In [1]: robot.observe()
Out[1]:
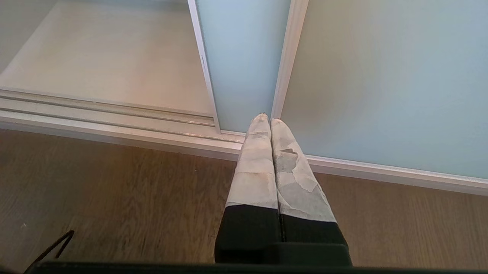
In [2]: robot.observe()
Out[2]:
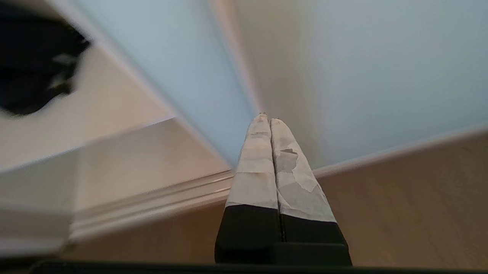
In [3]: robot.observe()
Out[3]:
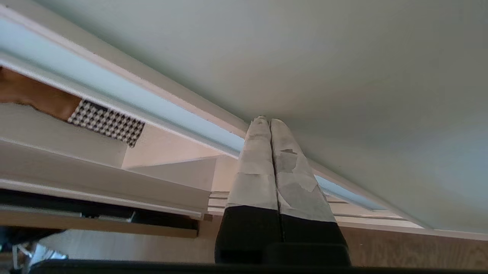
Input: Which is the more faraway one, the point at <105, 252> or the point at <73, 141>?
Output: The point at <105, 252>
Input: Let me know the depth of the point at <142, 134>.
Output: 35 inches
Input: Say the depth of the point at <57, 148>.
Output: 31 inches
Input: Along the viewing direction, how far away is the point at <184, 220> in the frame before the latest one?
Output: 40 inches
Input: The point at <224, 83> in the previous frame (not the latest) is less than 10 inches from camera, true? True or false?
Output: False
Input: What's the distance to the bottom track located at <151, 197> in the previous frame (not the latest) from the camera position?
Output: 40 inches
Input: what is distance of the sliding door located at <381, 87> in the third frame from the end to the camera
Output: 16 inches
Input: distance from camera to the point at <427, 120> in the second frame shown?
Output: 27 inches
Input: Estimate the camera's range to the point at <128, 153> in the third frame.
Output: 37 inches
